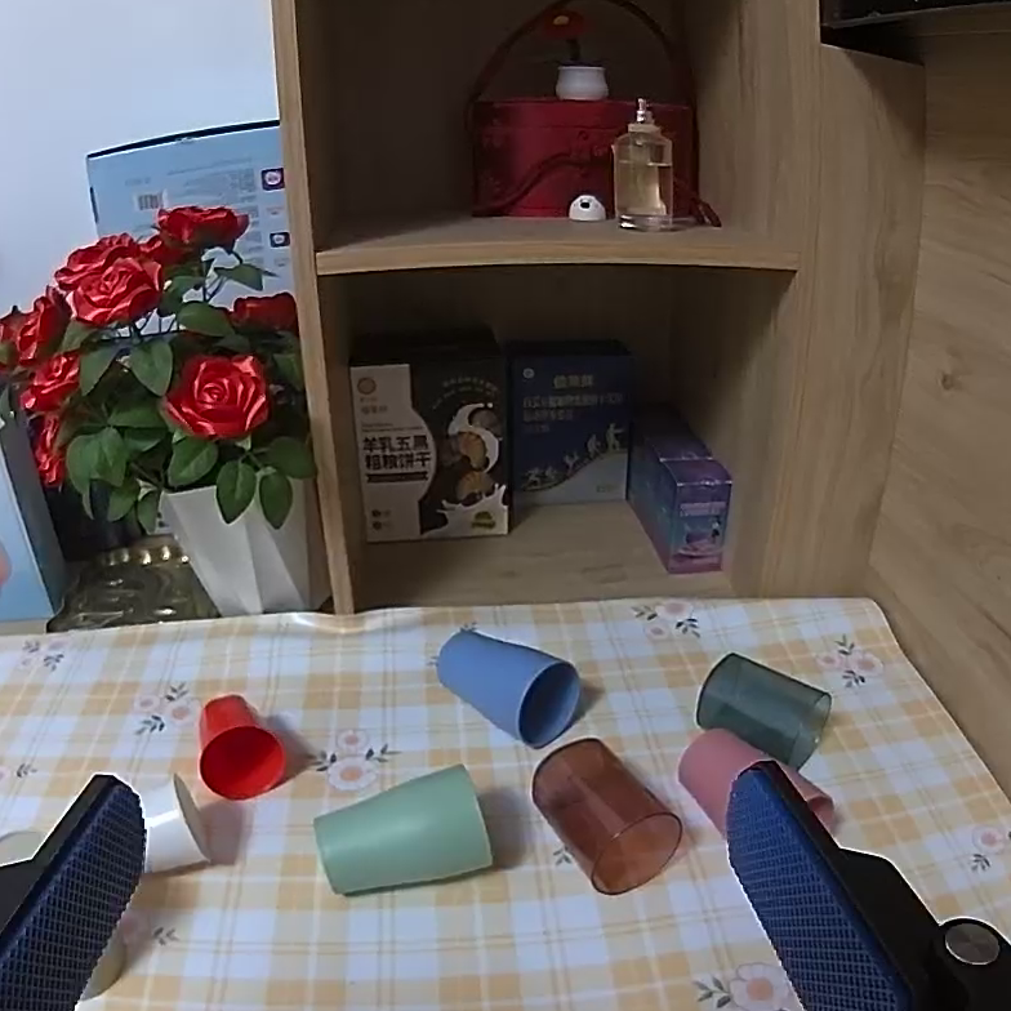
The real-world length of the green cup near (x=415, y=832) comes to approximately 10 cm.
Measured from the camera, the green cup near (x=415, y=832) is 46 cm away.
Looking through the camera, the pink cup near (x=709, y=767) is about 50 cm away.
